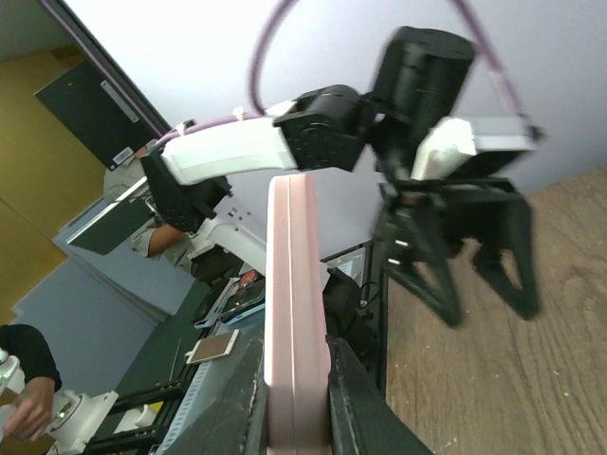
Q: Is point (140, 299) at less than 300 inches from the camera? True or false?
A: true
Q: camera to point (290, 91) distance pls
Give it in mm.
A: Roughly 711 millimeters.
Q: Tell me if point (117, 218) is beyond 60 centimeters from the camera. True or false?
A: true
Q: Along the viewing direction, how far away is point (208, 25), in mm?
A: Maybe 666 millimeters.
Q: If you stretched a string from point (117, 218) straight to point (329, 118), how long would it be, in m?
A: Best guess: 0.829 meters.
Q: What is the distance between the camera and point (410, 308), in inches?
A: The depth is 24.7 inches.
